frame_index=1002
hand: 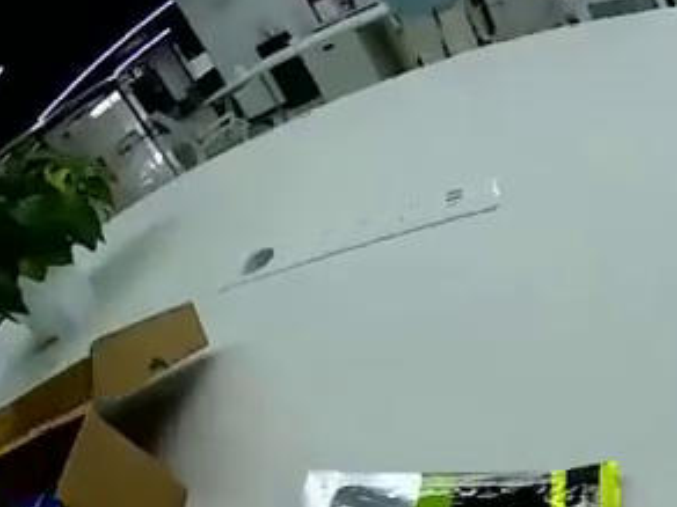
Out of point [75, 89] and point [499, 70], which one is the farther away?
point [75, 89]
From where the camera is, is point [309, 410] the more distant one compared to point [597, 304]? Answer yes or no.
yes
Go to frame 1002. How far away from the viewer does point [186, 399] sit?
0.370 m
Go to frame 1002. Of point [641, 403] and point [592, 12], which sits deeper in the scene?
point [592, 12]
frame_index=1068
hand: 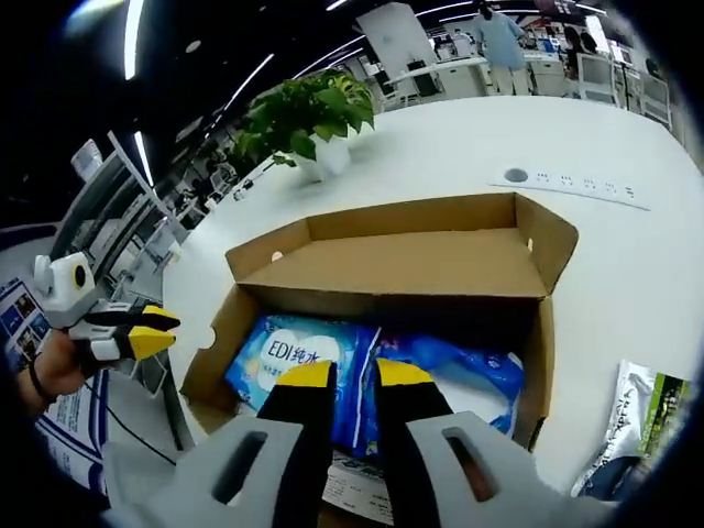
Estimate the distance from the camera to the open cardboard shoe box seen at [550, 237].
0.104 m
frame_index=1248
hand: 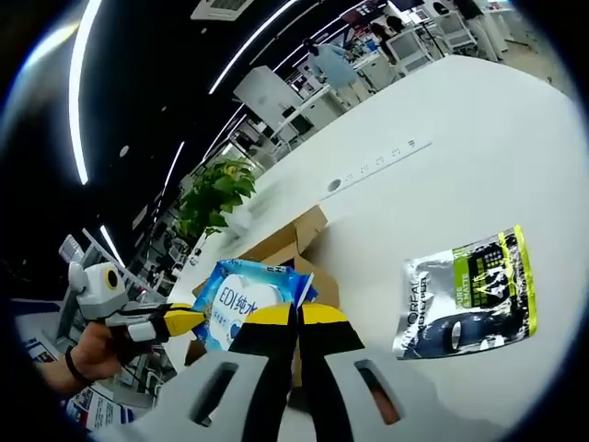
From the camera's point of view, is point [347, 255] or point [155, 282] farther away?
point [155, 282]
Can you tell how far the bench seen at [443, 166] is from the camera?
0.239 m
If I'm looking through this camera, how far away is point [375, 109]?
0.589 m
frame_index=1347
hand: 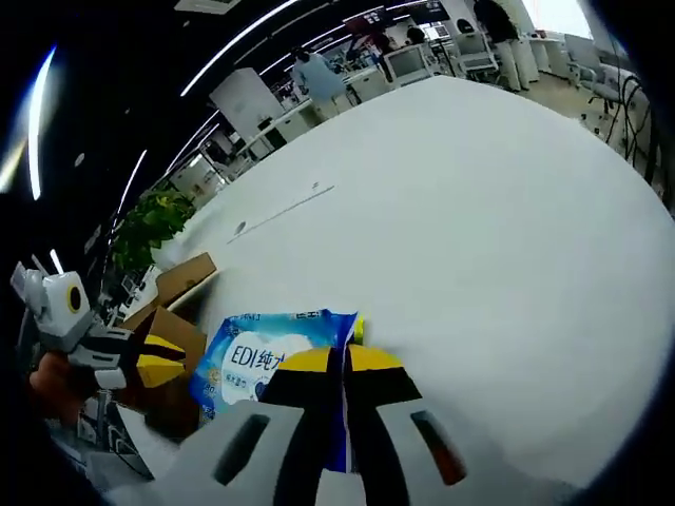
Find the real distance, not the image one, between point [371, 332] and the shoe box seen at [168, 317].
0.270 m
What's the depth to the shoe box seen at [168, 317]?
0.229 m
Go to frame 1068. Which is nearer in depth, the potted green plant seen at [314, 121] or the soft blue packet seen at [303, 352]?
the soft blue packet
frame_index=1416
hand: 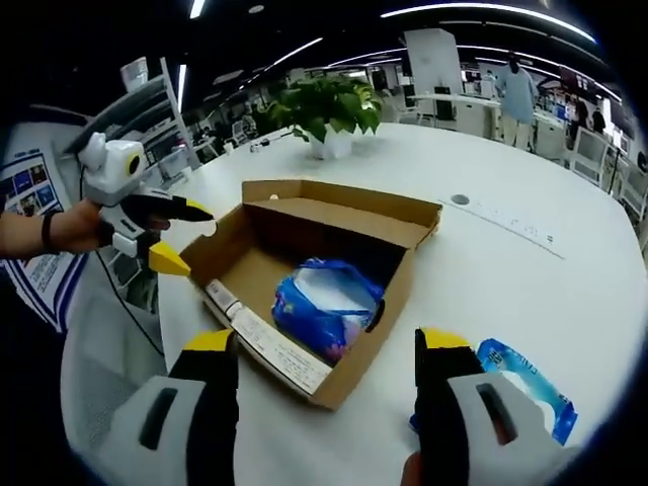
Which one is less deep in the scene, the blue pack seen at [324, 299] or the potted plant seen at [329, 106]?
the blue pack
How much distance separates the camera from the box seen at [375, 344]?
0.170 m
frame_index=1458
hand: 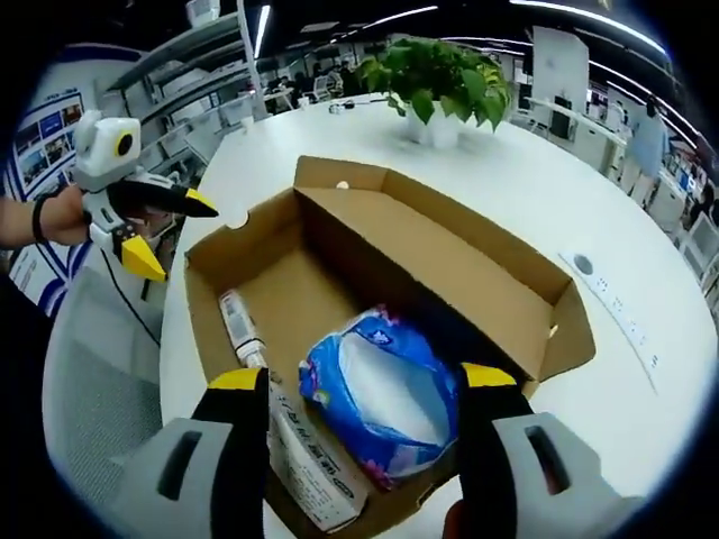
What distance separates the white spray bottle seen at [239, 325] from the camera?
0.207 m
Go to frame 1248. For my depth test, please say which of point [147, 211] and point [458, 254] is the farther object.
point [147, 211]
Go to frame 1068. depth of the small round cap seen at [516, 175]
0.272 m
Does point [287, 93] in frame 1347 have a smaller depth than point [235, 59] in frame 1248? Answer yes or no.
no
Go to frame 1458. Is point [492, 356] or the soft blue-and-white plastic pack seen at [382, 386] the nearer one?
point [492, 356]
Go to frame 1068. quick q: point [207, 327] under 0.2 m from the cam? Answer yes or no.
no
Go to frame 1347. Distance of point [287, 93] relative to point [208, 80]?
2.115 m
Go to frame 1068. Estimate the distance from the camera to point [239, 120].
4.765 m
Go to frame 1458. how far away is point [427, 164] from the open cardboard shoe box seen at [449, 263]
0.342 m
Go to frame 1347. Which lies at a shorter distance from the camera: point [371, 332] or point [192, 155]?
point [371, 332]
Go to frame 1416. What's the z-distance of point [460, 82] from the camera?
3.156 m
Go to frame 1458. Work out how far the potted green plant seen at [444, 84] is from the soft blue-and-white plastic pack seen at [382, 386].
0.523 m
